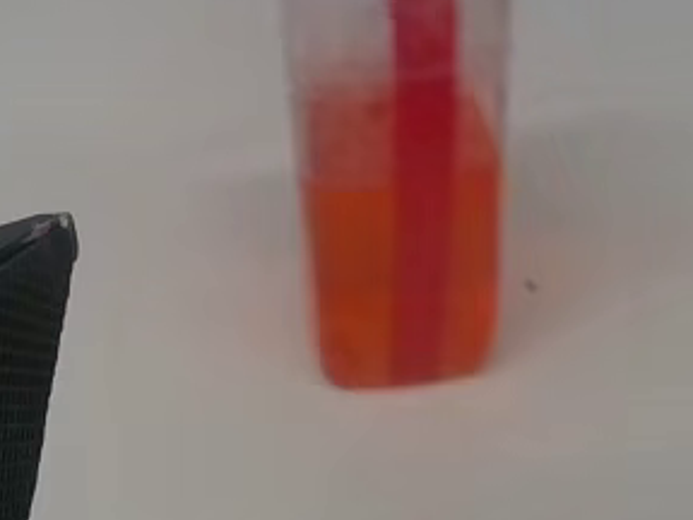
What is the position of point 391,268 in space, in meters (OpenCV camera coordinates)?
(0.009, 0.001, 0.199)

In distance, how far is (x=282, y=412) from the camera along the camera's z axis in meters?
0.223

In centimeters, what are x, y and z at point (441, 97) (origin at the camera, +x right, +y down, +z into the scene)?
(1.7, -3.0, 17.3)

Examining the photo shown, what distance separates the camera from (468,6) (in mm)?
162

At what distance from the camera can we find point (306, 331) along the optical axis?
0.242m

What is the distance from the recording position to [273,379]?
232 millimetres

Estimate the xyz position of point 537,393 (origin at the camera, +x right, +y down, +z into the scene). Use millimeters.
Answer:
(44, 30, 223)

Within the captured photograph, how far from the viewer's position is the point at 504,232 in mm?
264

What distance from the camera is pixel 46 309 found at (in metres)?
0.095

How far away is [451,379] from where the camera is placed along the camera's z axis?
0.227 metres

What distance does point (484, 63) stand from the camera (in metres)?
0.172

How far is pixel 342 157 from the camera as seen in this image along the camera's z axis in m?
0.182
